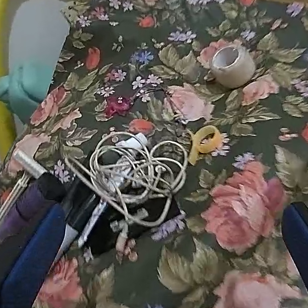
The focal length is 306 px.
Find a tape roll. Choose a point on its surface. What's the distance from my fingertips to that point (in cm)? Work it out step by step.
Where the fingertips would meet: at (172, 210), depth ≈ 12.9 cm
Tape roll: at (233, 65), depth ≈ 25.9 cm
Forward = object depth - fingertip depth = 25.9 - 12.9 = 13.0 cm
Right of the fingertips ≈ 5.4 cm
Down from the fingertips ≈ -8.8 cm
Straight-line distance = √(forward² + right² + down²) = √(13.0² + 5.4² + (-8.8)²) = 16.6 cm
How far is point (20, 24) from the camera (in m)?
0.812
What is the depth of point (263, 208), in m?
0.187
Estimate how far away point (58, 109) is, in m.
0.328
